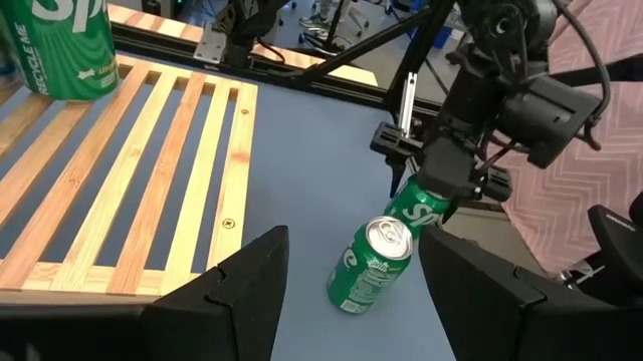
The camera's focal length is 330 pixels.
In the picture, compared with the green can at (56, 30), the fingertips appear lower.
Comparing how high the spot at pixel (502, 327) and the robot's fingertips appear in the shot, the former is lower.
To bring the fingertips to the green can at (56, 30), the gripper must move 188mm to the left, 78mm up and 138mm forward.
